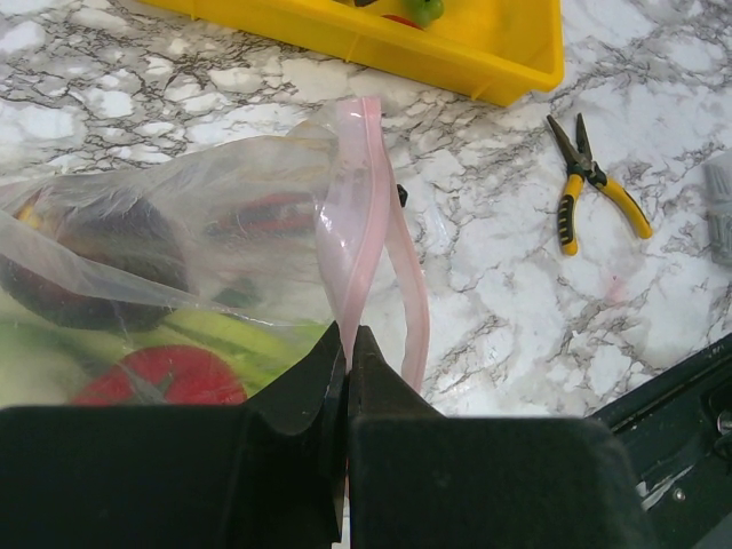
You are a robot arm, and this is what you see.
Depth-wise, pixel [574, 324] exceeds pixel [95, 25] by 0.096 m.
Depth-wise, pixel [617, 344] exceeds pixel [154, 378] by 0.163 m.
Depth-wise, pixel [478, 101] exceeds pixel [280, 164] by 0.091 m.
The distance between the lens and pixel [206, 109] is 0.343 m.
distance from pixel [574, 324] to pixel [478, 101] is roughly 0.234 m
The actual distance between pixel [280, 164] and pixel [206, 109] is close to 0.071 m.
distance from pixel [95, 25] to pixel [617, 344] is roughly 0.522 m
